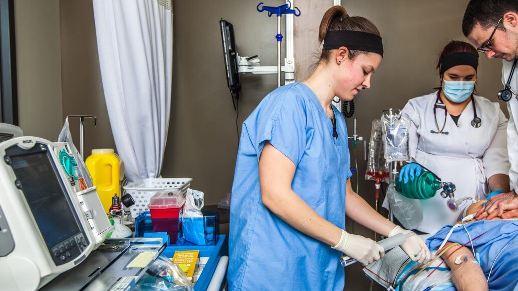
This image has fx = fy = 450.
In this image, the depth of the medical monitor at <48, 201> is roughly 2.9 feet.
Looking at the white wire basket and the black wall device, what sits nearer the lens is the white wire basket.
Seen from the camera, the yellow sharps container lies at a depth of 5.4 feet.
